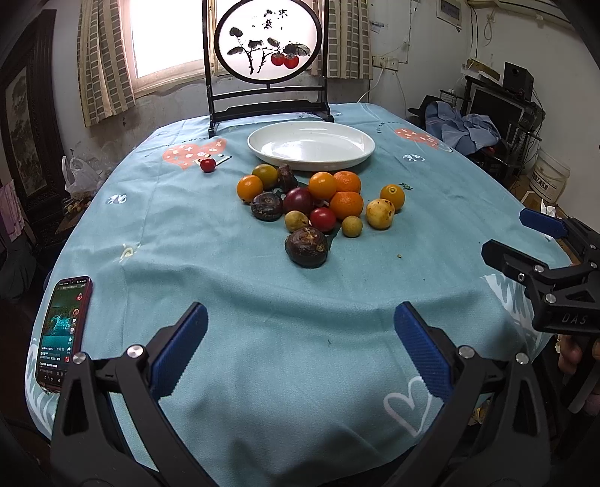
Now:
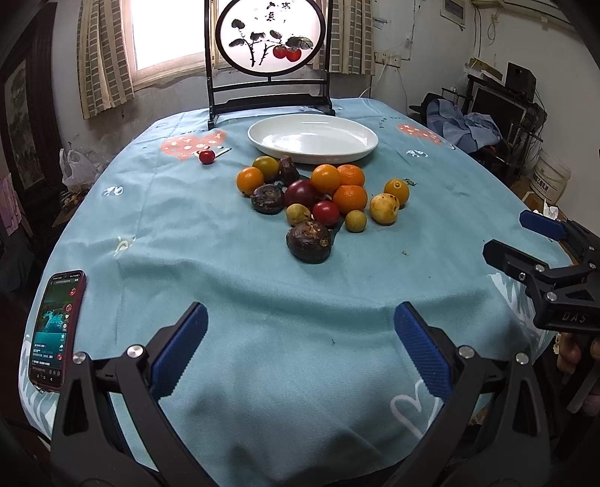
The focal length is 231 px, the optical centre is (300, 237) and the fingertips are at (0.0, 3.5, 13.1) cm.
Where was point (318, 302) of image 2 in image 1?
[316, 306]
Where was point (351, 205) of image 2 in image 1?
[347, 211]
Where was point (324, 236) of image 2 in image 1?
[321, 241]
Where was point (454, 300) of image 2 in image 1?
[447, 302]
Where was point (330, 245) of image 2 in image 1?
[326, 250]
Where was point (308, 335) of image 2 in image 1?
[307, 337]
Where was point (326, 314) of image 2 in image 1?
[325, 317]
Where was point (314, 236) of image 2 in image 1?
[311, 241]
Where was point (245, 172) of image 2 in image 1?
[244, 181]
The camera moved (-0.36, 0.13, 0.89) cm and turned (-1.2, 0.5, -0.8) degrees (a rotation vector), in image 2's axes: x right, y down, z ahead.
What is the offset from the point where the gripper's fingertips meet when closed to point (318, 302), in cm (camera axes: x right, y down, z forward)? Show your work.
Match in image 1: (316, 306)
Lens distortion: small
Without the rotation = (316, 306) rotated by (1.2, -0.5, 0.8) degrees = (313, 301)
Disparity in x = 313 - 318 = -5 px, too small to triangulate
Depth by eye ≈ 17.9 cm
Right of the camera ≈ 1.5 cm
Down from the camera ≈ 5.2 cm
From the fingertips = (right, down, depth) - fingertips = (1.5, 5.2, 17.9) - (0.0, 3.5, 13.1) = (1.5, 1.7, 4.8) cm
Is that point where the fingertips would close? no
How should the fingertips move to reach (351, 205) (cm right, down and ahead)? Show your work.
Match in image 1: (347, 211)
Lens distortion: small
Without the rotation = (347, 211) rotated by (1.2, -0.5, 0.8) degrees = (345, 207)
Disparity in x = 345 - 351 = -6 px, too small to triangulate
Depth by eye ≈ 26.5 cm
Right of the camera ≈ 6.1 cm
Down from the camera ≈ -3.8 cm
From the fingertips = (right, down, depth) - fingertips = (6.1, -3.8, 26.5) - (0.0, 3.5, 13.1) = (6.1, -7.3, 13.4) cm
Is that point where the fingertips would close? no
